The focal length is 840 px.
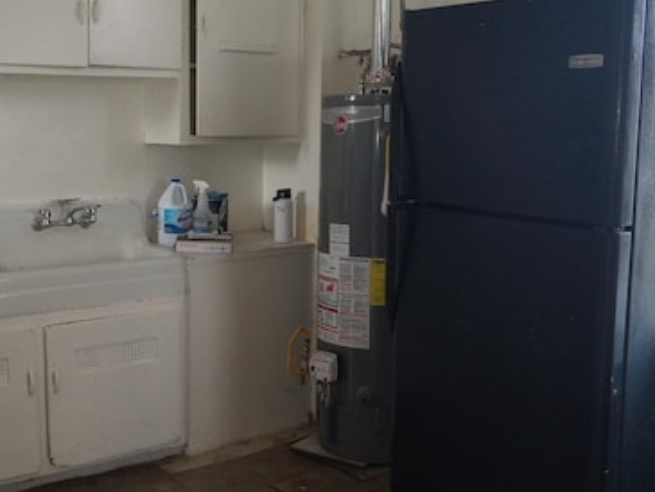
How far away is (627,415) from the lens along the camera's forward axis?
6.35 ft

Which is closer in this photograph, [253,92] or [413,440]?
[413,440]

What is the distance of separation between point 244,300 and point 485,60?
1.60 m

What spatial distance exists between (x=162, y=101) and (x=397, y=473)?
176 cm

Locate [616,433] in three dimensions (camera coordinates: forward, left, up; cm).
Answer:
(192, -63, -41)

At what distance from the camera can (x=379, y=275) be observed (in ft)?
10.3

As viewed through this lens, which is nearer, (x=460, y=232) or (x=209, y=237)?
(x=460, y=232)

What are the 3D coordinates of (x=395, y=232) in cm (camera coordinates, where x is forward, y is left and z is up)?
(231, -18, 4)

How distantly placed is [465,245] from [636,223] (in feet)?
1.39

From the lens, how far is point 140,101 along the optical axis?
3420 millimetres

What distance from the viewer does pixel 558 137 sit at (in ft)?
6.32

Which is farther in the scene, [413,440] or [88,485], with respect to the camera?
[88,485]

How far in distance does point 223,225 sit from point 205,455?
96 centimetres

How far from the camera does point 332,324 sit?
3.23 m

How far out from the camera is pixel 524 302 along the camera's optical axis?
6.65 feet

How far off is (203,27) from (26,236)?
1064 millimetres

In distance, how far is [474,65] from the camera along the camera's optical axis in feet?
6.87

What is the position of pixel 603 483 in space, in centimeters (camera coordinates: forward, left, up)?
(192, -60, -52)

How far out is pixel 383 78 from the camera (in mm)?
3144

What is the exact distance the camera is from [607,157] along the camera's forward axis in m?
1.84

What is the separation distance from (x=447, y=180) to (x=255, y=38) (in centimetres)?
148
